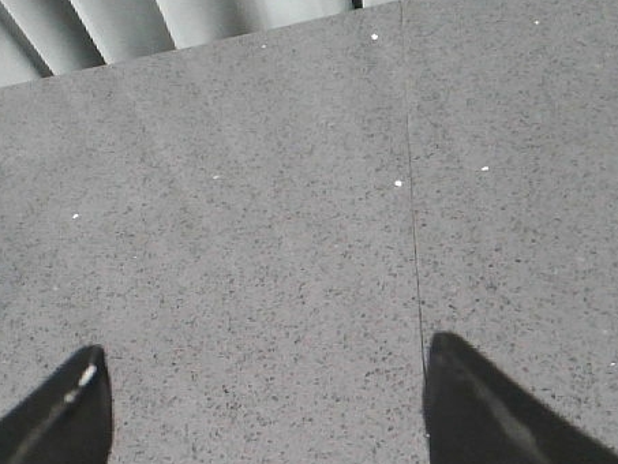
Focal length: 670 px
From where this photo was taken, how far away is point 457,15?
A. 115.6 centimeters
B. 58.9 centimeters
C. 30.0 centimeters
B. 58.9 centimeters
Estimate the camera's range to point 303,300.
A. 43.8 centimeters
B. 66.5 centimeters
A. 43.8 centimeters
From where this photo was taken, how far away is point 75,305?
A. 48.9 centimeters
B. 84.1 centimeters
A. 48.9 centimeters
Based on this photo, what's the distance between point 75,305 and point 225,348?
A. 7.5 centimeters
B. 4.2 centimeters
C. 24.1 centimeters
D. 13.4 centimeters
D. 13.4 centimeters
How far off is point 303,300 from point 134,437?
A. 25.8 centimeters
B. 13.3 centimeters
B. 13.3 centimeters
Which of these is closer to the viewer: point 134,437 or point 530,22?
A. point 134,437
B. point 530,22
A. point 134,437
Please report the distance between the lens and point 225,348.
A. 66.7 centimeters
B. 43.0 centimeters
B. 43.0 centimeters
